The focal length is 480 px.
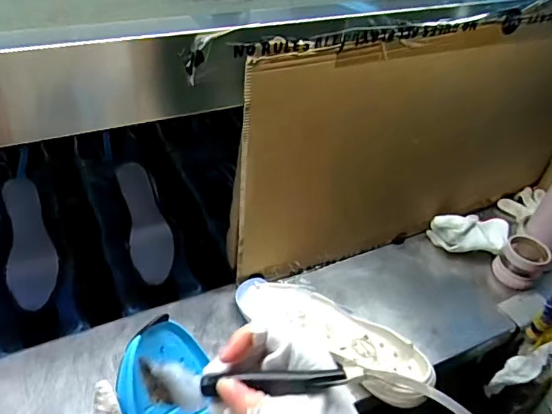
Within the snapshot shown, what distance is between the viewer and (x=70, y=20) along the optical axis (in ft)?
1.51

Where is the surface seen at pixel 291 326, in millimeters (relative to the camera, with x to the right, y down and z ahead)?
(21, 172, 709)

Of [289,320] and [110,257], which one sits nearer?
[289,320]

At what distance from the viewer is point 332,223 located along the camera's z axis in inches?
32.08

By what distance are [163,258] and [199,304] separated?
0.456 feet

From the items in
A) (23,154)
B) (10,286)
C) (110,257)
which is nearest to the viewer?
(10,286)

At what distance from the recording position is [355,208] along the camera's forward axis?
819 millimetres

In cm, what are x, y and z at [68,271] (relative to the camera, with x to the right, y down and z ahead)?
(-34.9, 10.8, 79.1)

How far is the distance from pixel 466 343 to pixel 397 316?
10.2cm

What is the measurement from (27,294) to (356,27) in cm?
62.9

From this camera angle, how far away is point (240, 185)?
0.63m

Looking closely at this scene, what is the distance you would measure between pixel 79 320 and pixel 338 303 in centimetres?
40.5

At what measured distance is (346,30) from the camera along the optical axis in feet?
1.77

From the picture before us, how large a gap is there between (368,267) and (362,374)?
1.780 feet

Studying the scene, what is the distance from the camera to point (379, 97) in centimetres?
74.6

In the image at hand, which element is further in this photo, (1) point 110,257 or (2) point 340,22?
(1) point 110,257

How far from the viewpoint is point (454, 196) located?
0.91 metres

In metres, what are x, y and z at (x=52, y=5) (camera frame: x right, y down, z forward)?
(-0.241, -0.218, 0.492)

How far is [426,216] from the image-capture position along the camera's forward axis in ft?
2.95

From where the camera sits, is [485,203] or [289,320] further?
[485,203]

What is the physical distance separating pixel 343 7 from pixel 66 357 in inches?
22.74

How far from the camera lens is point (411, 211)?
878mm

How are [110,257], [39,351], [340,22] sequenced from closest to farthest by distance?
[340,22]
[39,351]
[110,257]
